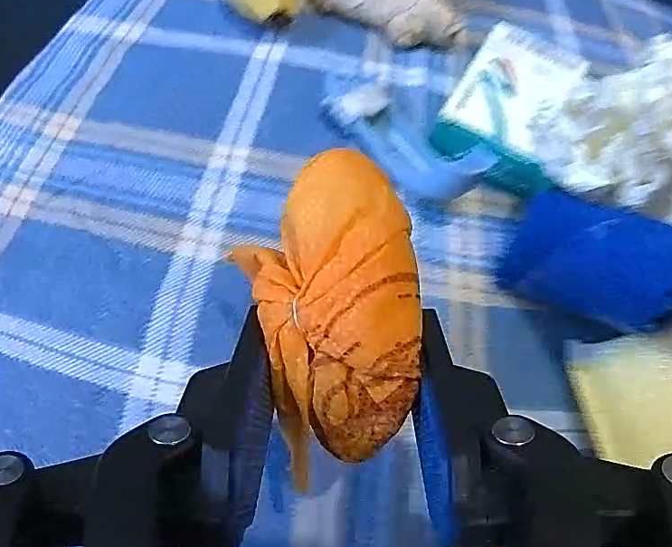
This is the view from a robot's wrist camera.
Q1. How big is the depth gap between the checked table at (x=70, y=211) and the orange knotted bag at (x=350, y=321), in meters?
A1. approx. 0.070 m

